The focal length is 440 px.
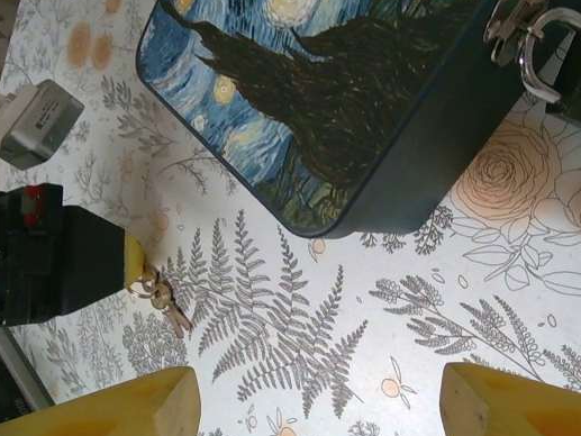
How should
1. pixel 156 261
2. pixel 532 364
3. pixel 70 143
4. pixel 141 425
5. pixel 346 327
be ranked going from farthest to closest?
pixel 70 143 > pixel 156 261 > pixel 346 327 > pixel 532 364 > pixel 141 425

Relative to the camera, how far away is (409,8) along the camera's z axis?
11.6cm

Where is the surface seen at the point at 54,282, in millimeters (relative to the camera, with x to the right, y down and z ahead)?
(-121, 33, 230)

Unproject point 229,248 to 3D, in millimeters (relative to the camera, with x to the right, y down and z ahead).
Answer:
(-35, 18, 257)

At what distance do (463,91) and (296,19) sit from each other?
0.187 ft

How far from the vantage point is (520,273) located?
0.531 feet

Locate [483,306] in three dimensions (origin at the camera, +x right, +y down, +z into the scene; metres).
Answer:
(0.077, 0.035, 0.169)

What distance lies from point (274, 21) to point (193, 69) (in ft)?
0.131

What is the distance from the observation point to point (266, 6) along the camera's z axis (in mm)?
147

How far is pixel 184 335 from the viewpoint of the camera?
277 mm

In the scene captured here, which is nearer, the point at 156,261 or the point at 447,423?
the point at 447,423

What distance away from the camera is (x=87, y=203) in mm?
356

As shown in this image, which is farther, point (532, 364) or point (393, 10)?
point (532, 364)

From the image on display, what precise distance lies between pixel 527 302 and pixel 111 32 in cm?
34.6

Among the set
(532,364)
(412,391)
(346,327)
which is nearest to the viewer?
(532,364)

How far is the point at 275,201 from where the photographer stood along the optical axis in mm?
140

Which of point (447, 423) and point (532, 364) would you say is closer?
point (447, 423)

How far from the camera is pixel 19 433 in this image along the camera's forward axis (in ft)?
0.222

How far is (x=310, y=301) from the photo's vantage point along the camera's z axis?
22.0 cm

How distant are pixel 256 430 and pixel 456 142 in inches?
7.21

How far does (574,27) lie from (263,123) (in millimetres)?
101

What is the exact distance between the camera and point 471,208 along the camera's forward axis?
17.4 cm

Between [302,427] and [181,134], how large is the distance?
0.190 meters
